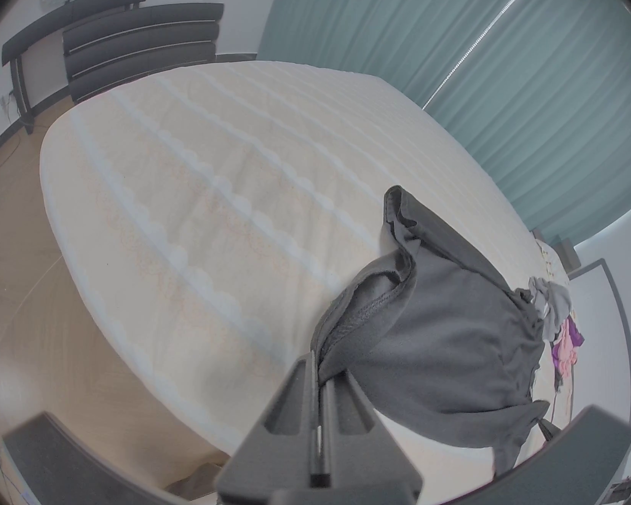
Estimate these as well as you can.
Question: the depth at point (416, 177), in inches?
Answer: About 14 inches.

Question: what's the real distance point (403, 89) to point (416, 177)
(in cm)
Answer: Just about 134 centimetres.

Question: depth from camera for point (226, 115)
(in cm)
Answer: Its depth is about 24 centimetres.

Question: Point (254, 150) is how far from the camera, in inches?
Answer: I'd say 9 inches.

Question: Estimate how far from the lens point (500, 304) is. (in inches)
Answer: Maybe 11 inches.

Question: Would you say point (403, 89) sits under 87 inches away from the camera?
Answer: yes

